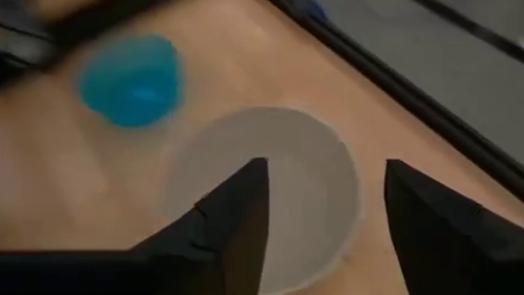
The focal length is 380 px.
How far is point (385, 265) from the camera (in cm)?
32.6
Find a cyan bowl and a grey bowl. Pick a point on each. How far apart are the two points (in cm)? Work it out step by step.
Cyan bowl: pixel (133, 83), depth ≈ 42.7 cm
Grey bowl: pixel (312, 189), depth ≈ 36.6 cm
Offset in the image plane ≈ 22.6 cm
Depth offset = 42.7 − 36.6 = 6.1 cm
Distance = √(offset in the image plane² + depth offset²) = √(22.6² + 6.1²) = 23.4 cm
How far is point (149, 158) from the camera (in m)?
0.39
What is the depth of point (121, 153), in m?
0.40
